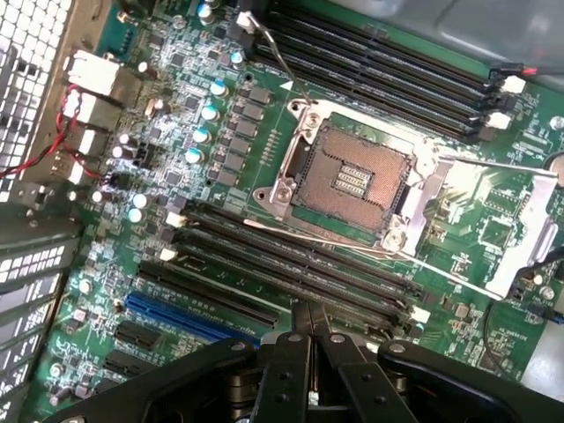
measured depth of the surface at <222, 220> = 20.7 cm.
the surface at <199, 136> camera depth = 19.8 cm.
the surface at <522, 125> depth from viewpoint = 20.1 cm.
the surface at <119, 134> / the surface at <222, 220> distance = 8.2 cm.
